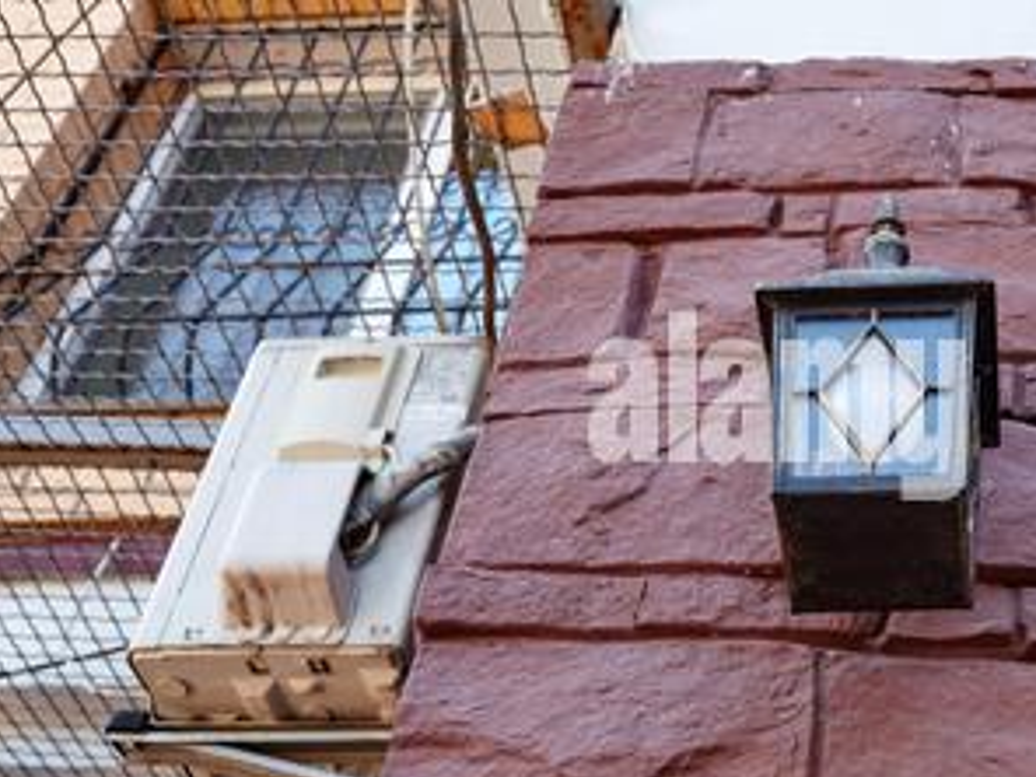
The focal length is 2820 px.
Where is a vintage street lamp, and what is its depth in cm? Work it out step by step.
Position in the image: (880, 428)
Opposite edges: (876, 607), (887, 201)
Apparent span = sqrt((887 - 876)^2 + (607 - 201)^2) = 406 px
Actual span ≈ 32.5 cm
Distance = focal length * actual span / apparent span = 2820 * 32.5 / 406 = 225.7 cm
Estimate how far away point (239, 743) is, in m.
2.84
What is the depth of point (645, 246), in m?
2.70
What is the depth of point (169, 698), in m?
2.82
